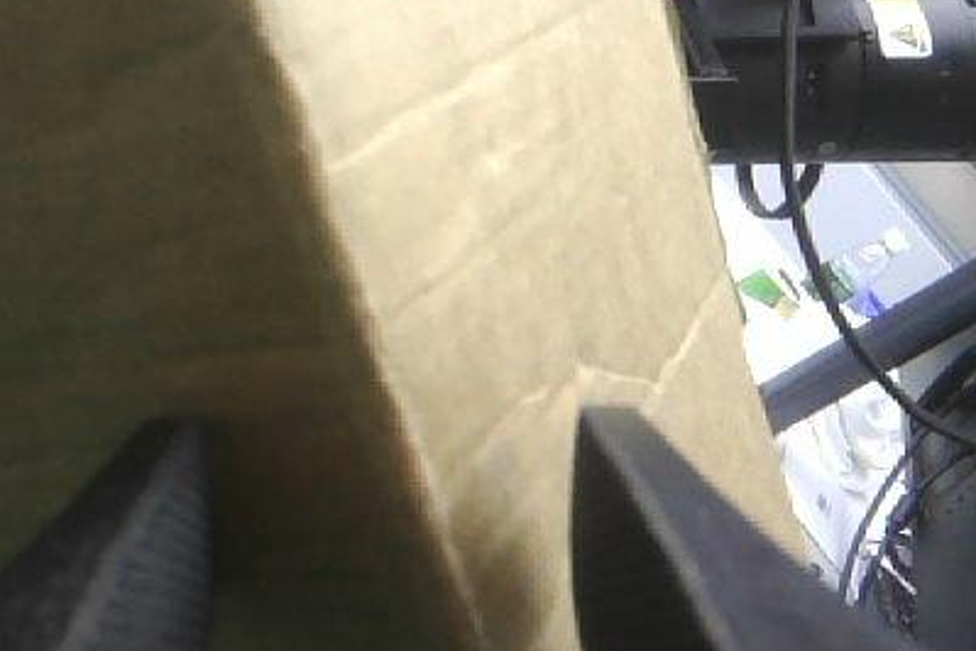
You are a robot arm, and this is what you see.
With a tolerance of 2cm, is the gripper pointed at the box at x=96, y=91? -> No.
